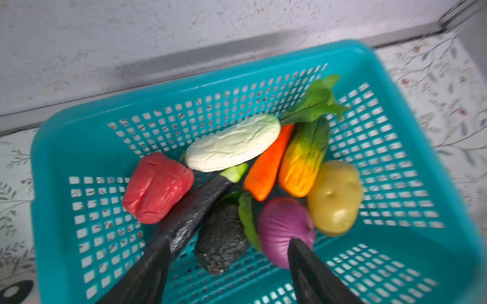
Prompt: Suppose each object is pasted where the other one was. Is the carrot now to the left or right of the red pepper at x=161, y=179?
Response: left

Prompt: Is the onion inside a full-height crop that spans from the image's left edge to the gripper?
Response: no

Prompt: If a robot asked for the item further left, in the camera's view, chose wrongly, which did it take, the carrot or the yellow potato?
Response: the yellow potato

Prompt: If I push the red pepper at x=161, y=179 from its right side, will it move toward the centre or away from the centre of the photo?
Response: away from the centre

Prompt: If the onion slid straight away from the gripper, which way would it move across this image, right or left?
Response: right

